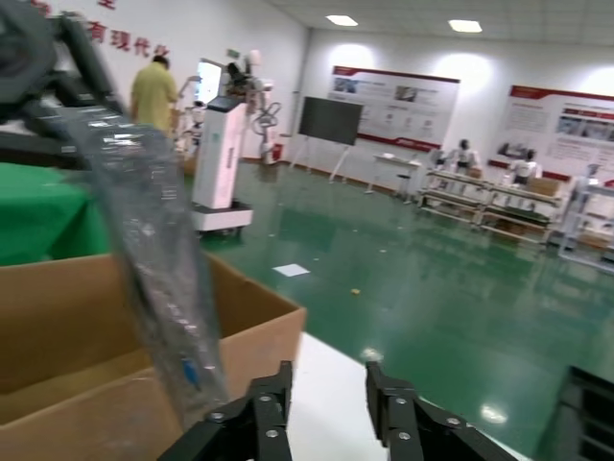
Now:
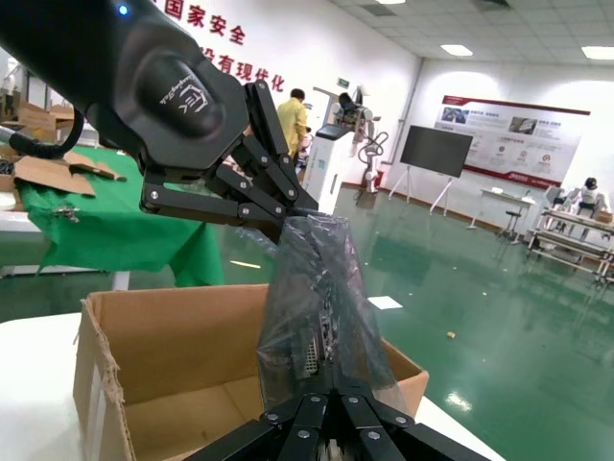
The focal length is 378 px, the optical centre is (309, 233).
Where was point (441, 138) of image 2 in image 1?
[335, 108]
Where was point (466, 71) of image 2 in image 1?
[352, 42]
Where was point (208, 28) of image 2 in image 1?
out of view
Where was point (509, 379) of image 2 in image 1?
[408, 323]
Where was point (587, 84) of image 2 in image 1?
[456, 54]
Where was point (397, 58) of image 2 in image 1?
[286, 28]
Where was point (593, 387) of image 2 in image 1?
[474, 318]
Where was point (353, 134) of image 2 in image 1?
[245, 106]
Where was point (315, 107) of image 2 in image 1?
[205, 79]
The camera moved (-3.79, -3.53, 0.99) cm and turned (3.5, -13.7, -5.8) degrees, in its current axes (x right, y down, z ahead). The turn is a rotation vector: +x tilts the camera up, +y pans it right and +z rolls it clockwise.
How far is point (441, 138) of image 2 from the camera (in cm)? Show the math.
In image 1: (335, 108)
Lens distortion: small
Corrected for the turn = (335, 108) rotated by (-3.5, 13.7, 5.8) degrees = (440, 136)
Disparity in y = 136 - 138 = -2 px, too small to triangulate
Estimated depth ~ 654.2 cm
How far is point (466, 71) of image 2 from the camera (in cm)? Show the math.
In image 1: (352, 42)
Lens distortion: small
Corrected for the turn = (352, 42) rotated by (-3.5, 13.7, 5.8) degrees = (464, 69)
Disparity in x = 464 - 466 = -2 px, too small to triangulate
Estimated depth ~ 697.3 cm
